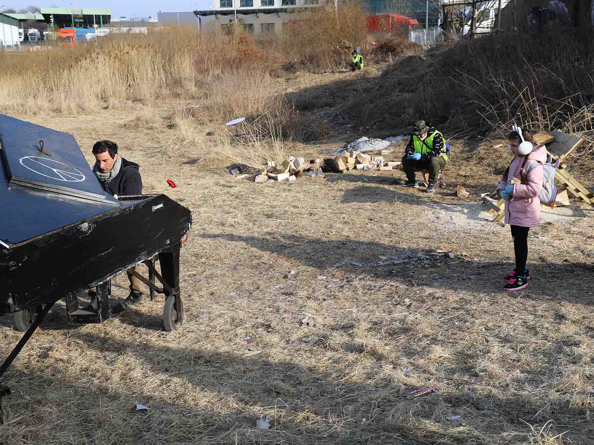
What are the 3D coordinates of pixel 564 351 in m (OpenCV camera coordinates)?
(1.90, 0.92, 3.98)

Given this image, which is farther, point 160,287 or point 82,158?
point 160,287

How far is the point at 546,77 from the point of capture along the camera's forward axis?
38.2ft

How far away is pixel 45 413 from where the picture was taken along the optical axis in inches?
137

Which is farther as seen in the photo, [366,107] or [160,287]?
[366,107]

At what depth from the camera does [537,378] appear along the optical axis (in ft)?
12.1

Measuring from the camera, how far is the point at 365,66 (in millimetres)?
23111

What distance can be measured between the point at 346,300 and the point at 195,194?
523 centimetres

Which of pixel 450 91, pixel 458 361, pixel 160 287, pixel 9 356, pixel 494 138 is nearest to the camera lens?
pixel 9 356

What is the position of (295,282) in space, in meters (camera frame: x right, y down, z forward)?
(-0.01, 0.62, 5.74)

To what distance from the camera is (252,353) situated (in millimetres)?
4273

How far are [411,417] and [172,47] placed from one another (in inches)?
856

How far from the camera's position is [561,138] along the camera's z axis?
307 inches

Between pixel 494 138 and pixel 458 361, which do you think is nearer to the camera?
pixel 458 361

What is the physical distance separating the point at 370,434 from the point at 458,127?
10550 millimetres

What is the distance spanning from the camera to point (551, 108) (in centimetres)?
1113

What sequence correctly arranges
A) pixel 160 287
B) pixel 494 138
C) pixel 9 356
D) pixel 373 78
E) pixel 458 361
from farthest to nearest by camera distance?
pixel 373 78 > pixel 494 138 > pixel 160 287 > pixel 458 361 > pixel 9 356

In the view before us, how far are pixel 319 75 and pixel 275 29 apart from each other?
12183 millimetres

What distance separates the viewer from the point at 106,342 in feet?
14.8

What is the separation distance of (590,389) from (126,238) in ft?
10.1

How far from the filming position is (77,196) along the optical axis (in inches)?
144

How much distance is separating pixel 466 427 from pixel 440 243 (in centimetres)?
372

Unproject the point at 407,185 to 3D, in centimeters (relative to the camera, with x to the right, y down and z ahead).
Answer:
(188, -63, 951)
